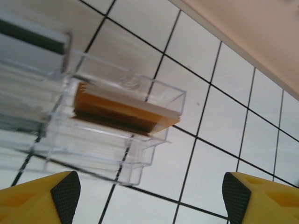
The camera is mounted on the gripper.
measured fingertip distance to the tan card located at [122, 112]: 7.9 centimeters
